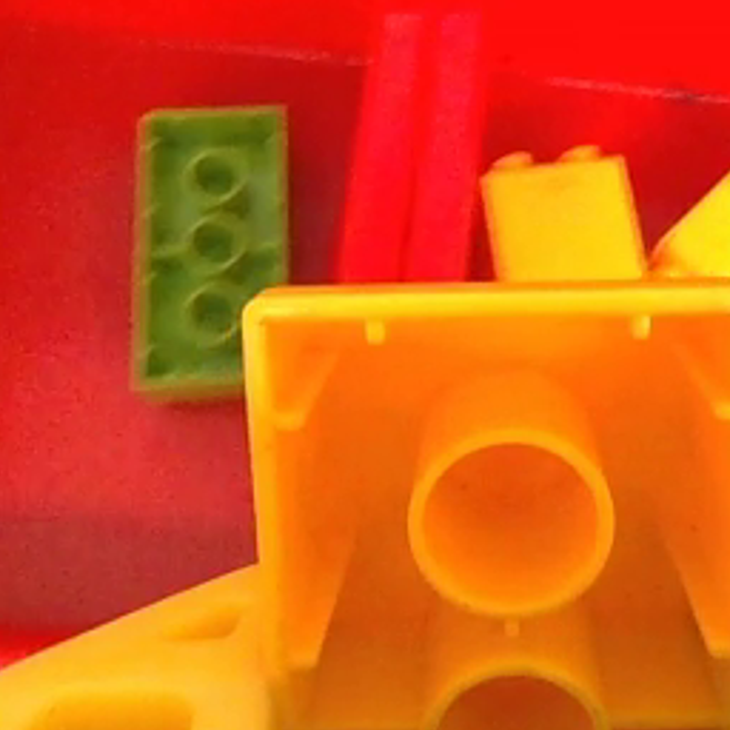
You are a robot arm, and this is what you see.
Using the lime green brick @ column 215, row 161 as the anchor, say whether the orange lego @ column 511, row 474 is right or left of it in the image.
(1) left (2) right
(2) right
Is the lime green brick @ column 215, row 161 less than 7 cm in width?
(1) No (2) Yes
(2) Yes
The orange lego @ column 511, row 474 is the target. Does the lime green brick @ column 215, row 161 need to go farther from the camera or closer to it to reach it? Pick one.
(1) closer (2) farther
(1) closer
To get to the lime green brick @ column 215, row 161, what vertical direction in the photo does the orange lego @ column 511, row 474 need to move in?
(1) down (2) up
(2) up
